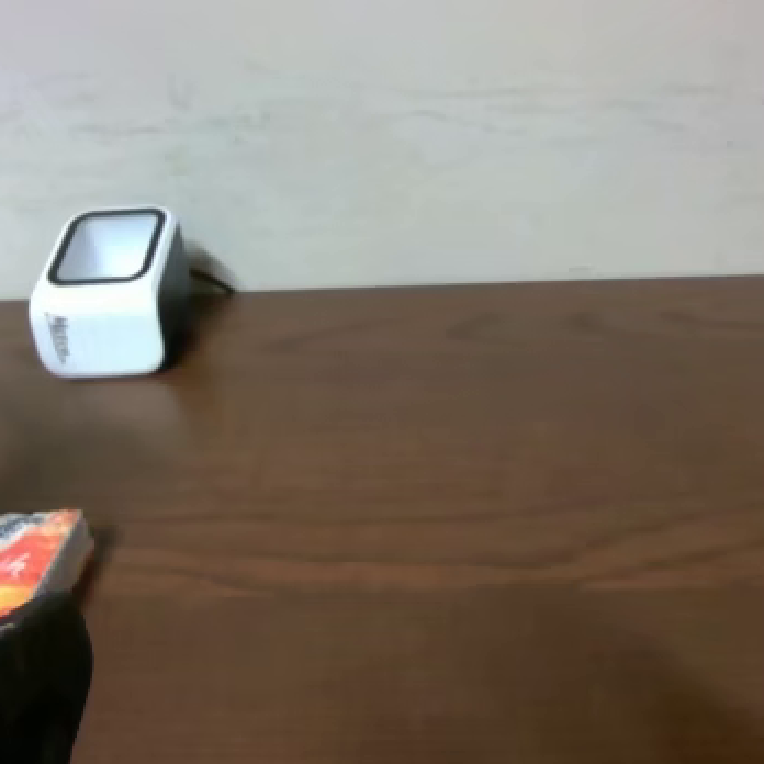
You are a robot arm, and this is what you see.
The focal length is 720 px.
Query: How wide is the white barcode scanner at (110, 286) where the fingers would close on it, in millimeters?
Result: 102 millimeters
